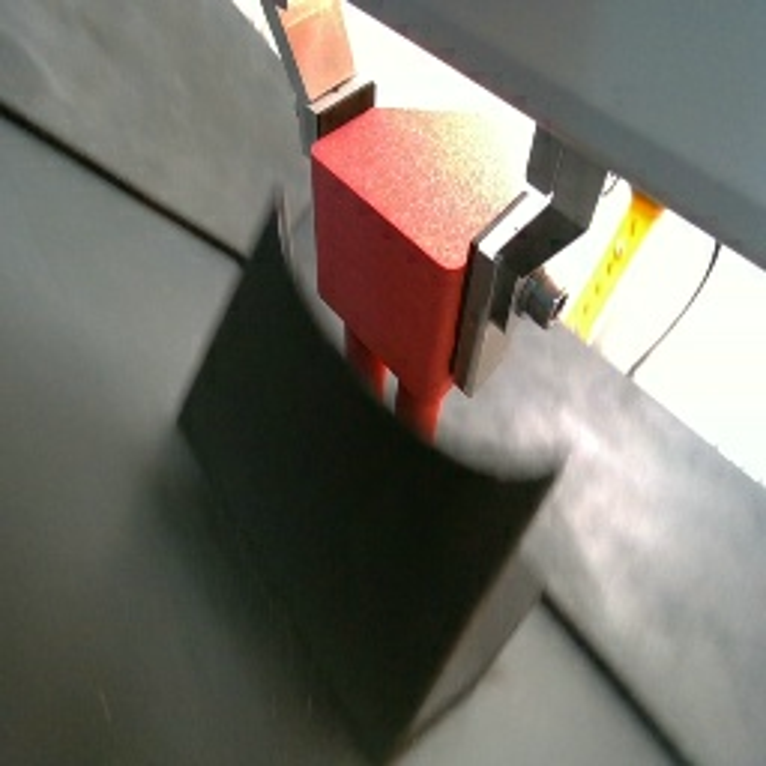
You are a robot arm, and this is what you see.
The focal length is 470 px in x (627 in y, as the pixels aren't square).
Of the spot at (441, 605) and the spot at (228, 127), the spot at (228, 127) is higher.
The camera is 3.1 inches above the work surface.
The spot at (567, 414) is 3.5 inches above the work surface.
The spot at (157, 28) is 3.9 inches above the work surface.
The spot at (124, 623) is 0.0 inches above the work surface.
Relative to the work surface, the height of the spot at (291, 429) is 1.3 inches.
